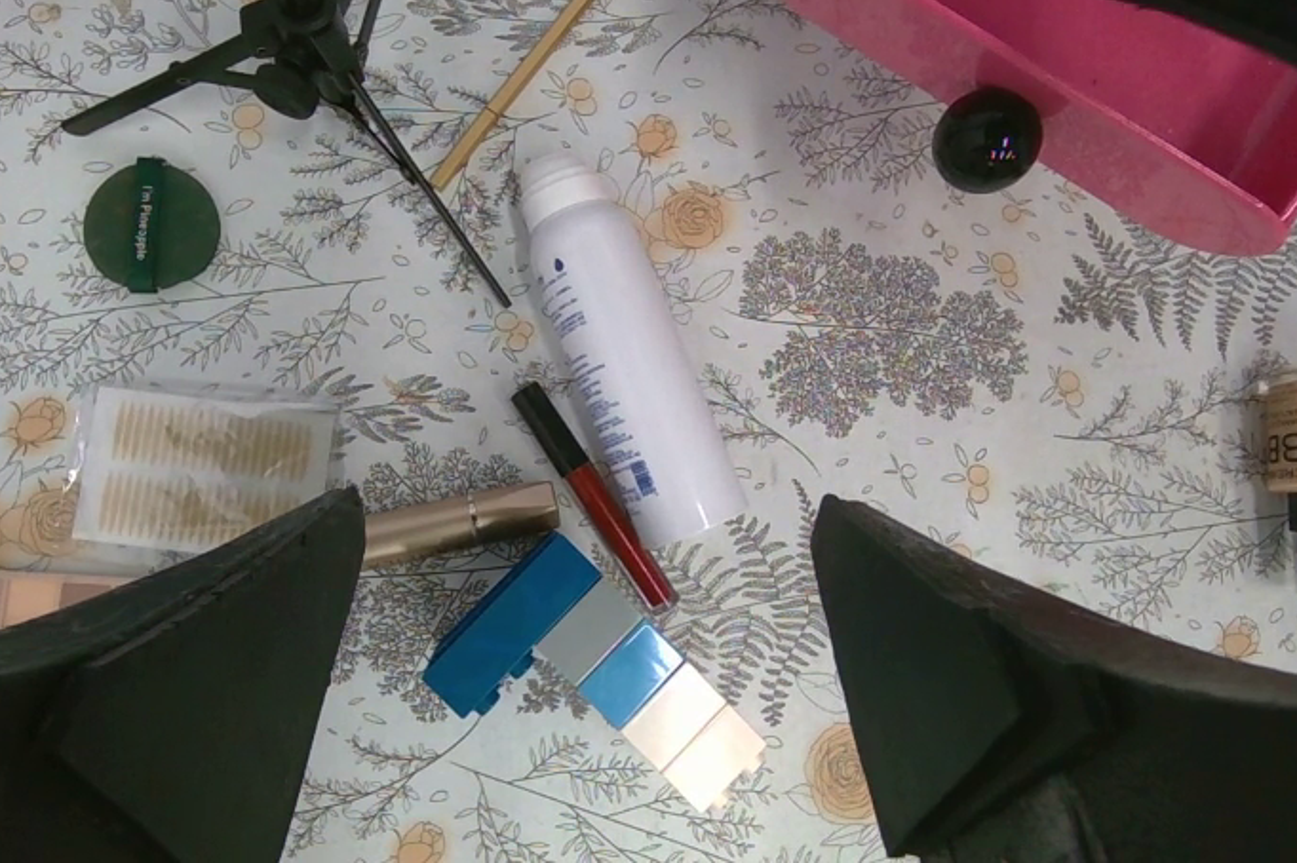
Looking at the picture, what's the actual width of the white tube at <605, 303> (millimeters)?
42 millimeters.

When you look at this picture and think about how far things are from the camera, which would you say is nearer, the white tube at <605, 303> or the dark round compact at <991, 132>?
The dark round compact.

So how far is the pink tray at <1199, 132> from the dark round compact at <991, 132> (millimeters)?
80 millimeters.

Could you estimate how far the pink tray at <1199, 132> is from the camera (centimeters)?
25.9 centimeters.

